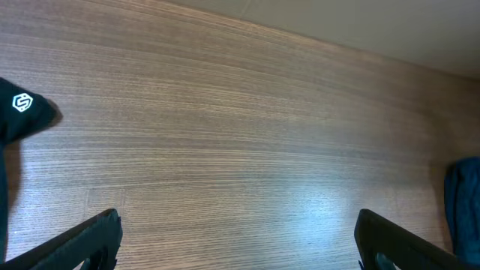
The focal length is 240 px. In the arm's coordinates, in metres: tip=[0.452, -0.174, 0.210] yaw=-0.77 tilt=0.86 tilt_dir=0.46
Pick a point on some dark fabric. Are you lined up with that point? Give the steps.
Dark fabric: pixel (27, 112)
Going straight down, the gripper lands at: (173, 220)
Error right in the picture ≈ -0.161 m
Error up in the picture ≈ 0.103 m
Picture right, in the arm's axes = (cos(yaw), sin(yaw)) = (cos(-0.77), sin(-0.77)) = (0.718, -0.696)
Picture up, in the arm's axes = (-sin(yaw), cos(yaw)) = (0.696, 0.718)
Move = error right × picture right + error up × picture up = -0.161 × (0.718, -0.696) + 0.103 × (0.696, 0.718) = (-0.044, 0.186) m
Target = tip + move = (0.452, -0.174) + (-0.044, 0.186) = (0.408, 0.012) m
Distance to move = √((-0.044)² + 0.186²) = 0.191 m
Lined up (within 0.02 m)? 0.191 ≥ 0.02, so no
